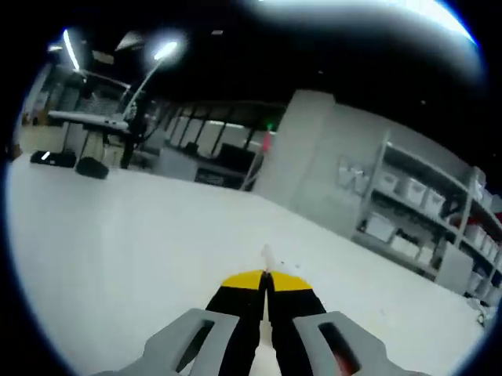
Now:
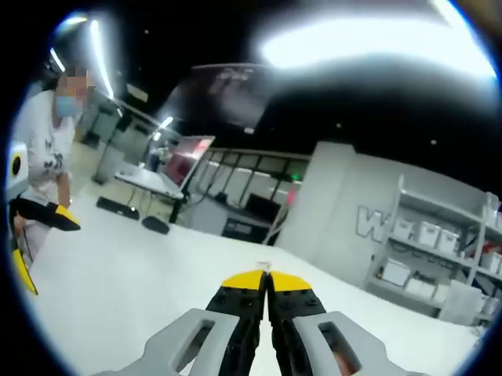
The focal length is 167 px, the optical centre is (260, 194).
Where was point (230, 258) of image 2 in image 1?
[192, 203]
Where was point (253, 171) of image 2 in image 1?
[225, 123]
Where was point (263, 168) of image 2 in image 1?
[236, 120]
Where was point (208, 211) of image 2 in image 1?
[177, 162]
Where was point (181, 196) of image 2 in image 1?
[125, 125]
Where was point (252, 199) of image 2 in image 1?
[225, 149]
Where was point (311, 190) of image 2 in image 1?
[287, 138]
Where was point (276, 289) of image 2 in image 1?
on the gripper
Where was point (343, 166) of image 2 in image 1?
[322, 115]
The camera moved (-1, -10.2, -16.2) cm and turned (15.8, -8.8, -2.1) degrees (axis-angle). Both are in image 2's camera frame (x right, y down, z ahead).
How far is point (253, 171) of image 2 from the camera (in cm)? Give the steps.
Match in image 1: (225, 123)
Lens distortion: too large to triangulate
Estimated depth ≈ 456.9 cm
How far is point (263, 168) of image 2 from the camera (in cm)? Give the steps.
Match in image 1: (236, 120)
Lens distortion: too large to triangulate
Estimated depth ≈ 442.2 cm
